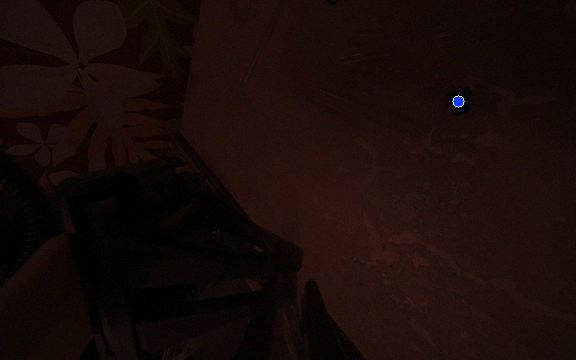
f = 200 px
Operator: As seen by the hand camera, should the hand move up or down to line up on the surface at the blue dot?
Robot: From the wrist cam's viewpoint, getting the tool on the surface at the blue dot means going up.
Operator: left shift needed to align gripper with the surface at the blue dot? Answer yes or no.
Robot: No
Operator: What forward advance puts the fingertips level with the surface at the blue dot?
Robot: The along-axis distance from the fingertips to the surface at the blue dot works out to 0.128m.
